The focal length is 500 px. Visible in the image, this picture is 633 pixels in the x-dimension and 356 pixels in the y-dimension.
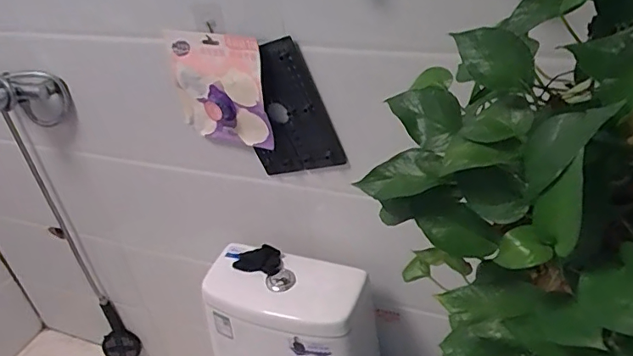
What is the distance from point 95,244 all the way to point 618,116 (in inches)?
57.49

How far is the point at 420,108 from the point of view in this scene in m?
0.513

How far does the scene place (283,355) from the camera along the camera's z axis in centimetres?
123.3

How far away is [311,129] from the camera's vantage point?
934mm

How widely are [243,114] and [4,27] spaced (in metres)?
0.595

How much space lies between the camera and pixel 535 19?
0.467 m

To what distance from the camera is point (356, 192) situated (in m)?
1.019

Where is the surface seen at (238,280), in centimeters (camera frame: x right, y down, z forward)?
(-16.7, 21.9, 105.5)

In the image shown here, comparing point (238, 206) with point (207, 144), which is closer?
point (207, 144)

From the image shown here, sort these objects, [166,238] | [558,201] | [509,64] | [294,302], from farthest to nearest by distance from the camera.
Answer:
[166,238] > [294,302] > [509,64] > [558,201]

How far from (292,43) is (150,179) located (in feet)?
1.926

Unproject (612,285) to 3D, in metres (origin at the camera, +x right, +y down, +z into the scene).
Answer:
(0.202, 0.073, 0.340)

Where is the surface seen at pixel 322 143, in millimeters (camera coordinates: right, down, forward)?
(11, -66, 948)

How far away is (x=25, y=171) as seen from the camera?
4.659ft

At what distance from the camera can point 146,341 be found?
5.776 feet

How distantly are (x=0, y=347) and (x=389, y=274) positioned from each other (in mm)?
1527

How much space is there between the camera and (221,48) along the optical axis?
2.957 ft

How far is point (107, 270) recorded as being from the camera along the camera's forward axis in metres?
1.558

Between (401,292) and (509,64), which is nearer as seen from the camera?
(509,64)

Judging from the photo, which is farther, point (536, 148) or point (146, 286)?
point (146, 286)

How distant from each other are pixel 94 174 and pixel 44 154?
16.2cm

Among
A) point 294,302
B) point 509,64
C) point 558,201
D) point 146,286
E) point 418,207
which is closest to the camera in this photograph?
point 558,201

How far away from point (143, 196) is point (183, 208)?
4.56 inches
